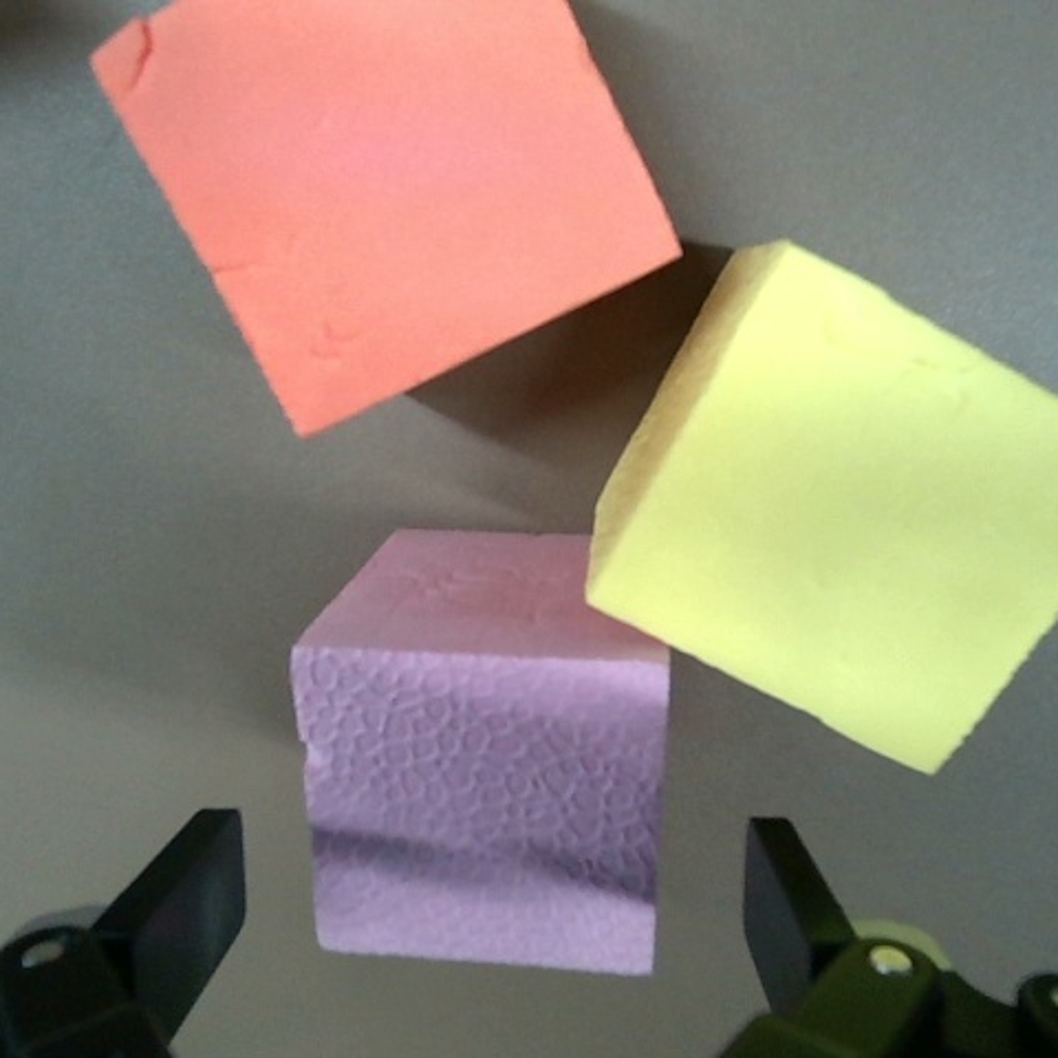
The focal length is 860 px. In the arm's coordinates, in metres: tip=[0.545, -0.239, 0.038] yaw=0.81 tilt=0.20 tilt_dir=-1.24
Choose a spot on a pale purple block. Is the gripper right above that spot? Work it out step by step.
Pale purple block: pixel (490, 748)
Going straight down, the gripper lands at: (495, 861)
Error right in the picture ≈ 0.004 m
Error up in the picture ≈ 0.035 m
Picture right, in the arm's axes = (cos(yaw), sin(yaw)) = (cos(0.81), sin(0.81)) = (0.689, 0.724)
Picture up, in the arm's axes = (-sin(yaw), cos(yaw)) = (-0.724, 0.689)
Move = error right × picture right + error up × picture up = 0.004 × (0.689, 0.724) + 0.035 × (-0.724, 0.689) = (-0.023, 0.027) m
New position = tip + move = (0.545, -0.239) + (-0.023, 0.027) = (0.522, -0.212) m
Length of the move = √((-0.023)² + 0.027²) = 0.035 m
Lined up (within 0.02 m)? 0.035 ≥ 0.02, so no
